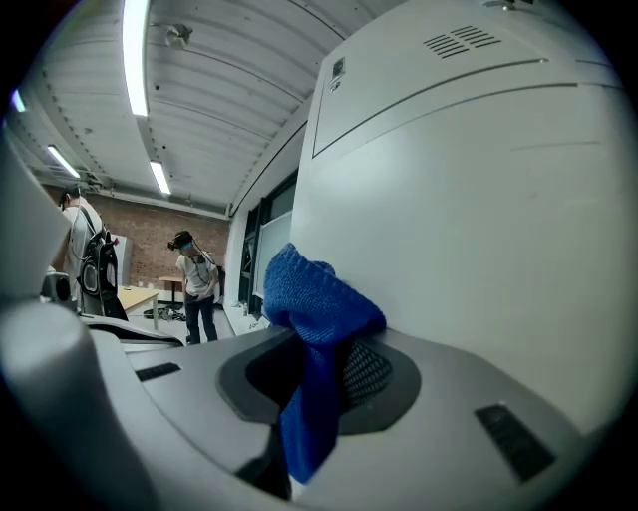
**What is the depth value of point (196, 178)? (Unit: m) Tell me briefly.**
The z-distance from the camera to point (196, 178) is 2.37 metres.

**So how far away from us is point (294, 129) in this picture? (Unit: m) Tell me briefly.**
The z-distance from the camera to point (294, 129) is 1.34 metres.

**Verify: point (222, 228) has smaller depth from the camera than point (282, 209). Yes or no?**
no

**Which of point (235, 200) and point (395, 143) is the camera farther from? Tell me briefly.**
For point (235, 200) versus point (395, 143), the deeper object is point (235, 200).

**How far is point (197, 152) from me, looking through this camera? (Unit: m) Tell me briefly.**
The camera depth at point (197, 152) is 1.70 metres.

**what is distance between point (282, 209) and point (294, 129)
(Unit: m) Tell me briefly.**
Point (282, 209) and point (294, 129) sit about 1.17 metres from each other.

